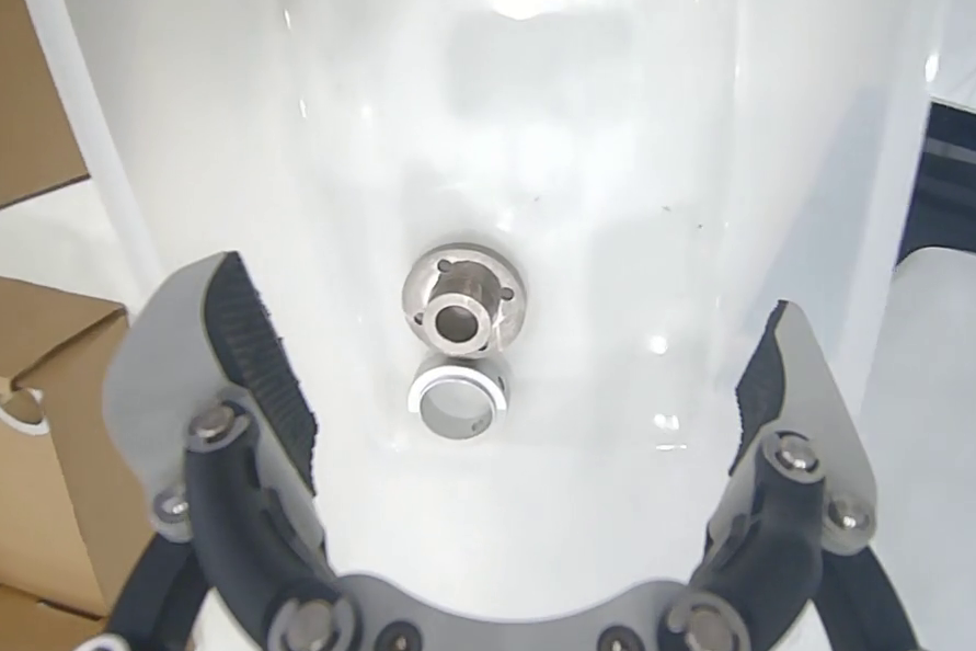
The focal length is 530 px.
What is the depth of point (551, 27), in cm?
19.2
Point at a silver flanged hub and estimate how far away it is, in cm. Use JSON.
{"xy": [464, 300], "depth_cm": 21.5}
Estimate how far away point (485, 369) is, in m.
0.249
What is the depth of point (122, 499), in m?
0.276
